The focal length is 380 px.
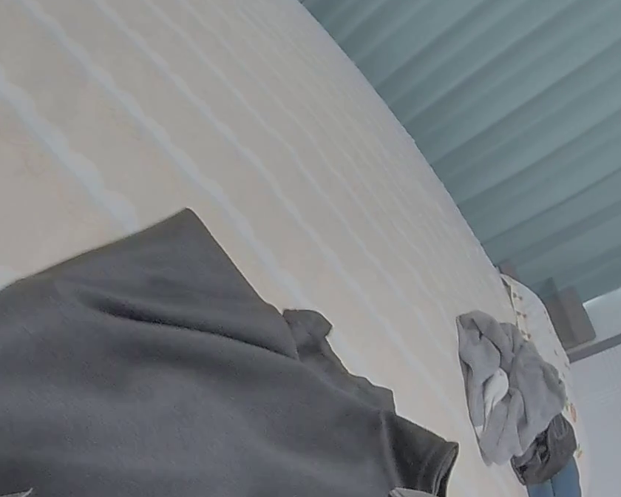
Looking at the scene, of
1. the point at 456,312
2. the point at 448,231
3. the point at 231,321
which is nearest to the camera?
the point at 231,321

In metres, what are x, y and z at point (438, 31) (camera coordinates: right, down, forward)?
(0.484, -0.781, 1.332)

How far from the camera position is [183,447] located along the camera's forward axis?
13.3cm

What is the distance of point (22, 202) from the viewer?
0.140 metres

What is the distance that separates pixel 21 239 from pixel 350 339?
0.242 m

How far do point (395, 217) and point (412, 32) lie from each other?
1104mm

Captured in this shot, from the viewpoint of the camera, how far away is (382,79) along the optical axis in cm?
145.6

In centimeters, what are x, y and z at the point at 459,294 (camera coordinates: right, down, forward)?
(27.0, 7.6, 69.0)

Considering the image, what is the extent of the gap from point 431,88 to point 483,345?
1.161 metres

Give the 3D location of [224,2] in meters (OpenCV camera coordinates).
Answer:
(-0.108, -0.369, 0.521)

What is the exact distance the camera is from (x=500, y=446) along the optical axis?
44.2 cm

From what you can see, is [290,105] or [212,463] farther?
[290,105]

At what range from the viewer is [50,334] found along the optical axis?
114 millimetres

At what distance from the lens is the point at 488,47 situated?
1.317 metres

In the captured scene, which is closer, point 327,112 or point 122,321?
point 122,321

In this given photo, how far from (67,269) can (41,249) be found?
18 millimetres

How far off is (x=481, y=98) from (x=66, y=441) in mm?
1620

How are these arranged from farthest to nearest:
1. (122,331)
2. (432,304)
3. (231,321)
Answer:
(432,304)
(231,321)
(122,331)

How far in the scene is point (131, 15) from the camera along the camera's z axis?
0.987 ft

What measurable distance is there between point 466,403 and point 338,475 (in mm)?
345

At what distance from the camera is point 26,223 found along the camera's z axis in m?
0.137

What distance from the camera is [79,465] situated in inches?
3.82
